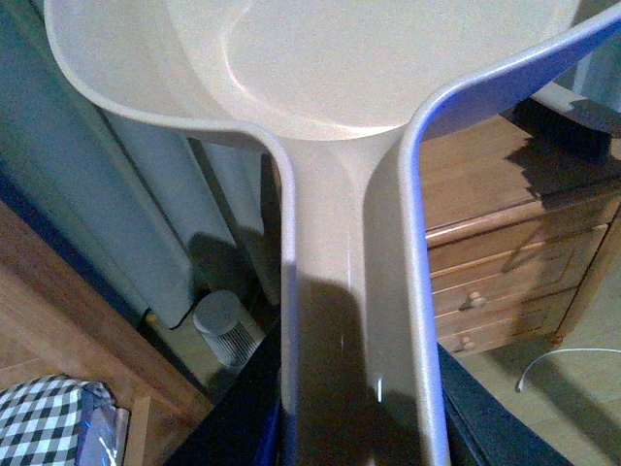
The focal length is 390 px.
**Looking at this photo, would you say the drawer chest located at (504, 273) is nearer to the camera than the beige dustpan located at (388, 69)? (yes/no)**
No.

**How far away does the black-and-white checked pillow located at (44, 417) sit from the point where this was shot?**
The depth of the black-and-white checked pillow located at (44, 417) is 405 mm.

**Quick one: depth of the small grey cylinder located at (225, 324)?**
The depth at the small grey cylinder located at (225, 324) is 820 mm.

**closer one? the point at (466, 183) / the point at (427, 338)**
Of the point at (466, 183) and the point at (427, 338), the one in front from the camera's view is the point at (427, 338).

**The point at (264, 431) and the small grey cylinder located at (225, 324): distance?**
A string stretched from the point at (264, 431) to the small grey cylinder located at (225, 324) would measure 788 mm.

**The point at (596, 333) is how far from the camera?**
Looking through the camera, the point at (596, 333) is about 825 mm away.

**Give me the range from the camera to the point at (264, 431).**
Measured from the camera, the point at (264, 431) is 65 mm away.

